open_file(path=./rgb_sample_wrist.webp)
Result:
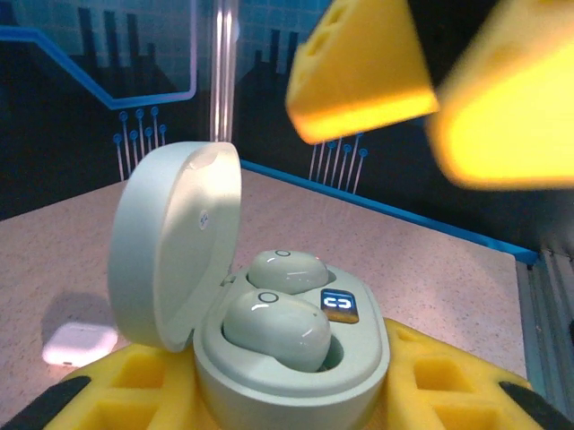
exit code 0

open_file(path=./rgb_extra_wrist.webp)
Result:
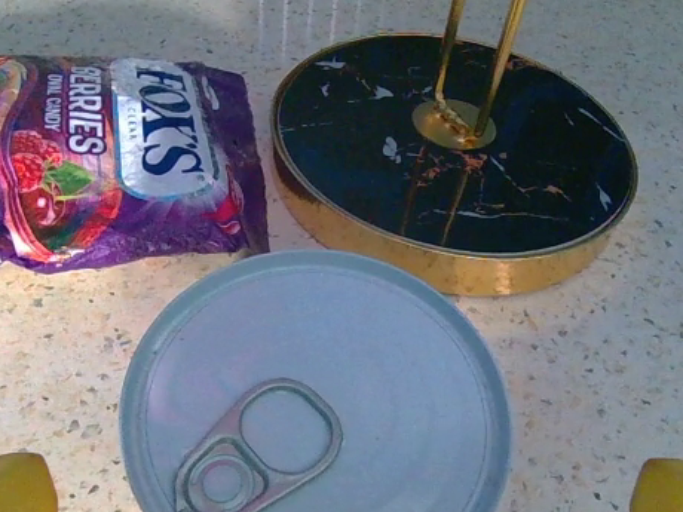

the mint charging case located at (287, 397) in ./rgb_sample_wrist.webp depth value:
5.4 centimeters
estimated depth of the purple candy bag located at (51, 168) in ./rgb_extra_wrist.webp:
18.6 centimeters
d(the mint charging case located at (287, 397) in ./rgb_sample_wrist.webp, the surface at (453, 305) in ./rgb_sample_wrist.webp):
47.2 centimeters
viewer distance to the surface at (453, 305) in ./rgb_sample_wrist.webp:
46.1 centimeters
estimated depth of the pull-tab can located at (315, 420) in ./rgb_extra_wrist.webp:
10.9 centimeters
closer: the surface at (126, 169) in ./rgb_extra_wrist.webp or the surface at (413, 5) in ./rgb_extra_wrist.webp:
the surface at (126, 169) in ./rgb_extra_wrist.webp
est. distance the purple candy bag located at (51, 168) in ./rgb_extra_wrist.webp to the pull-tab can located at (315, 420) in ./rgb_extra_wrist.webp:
13.2 centimeters
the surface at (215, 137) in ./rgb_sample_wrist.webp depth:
87.8 centimeters
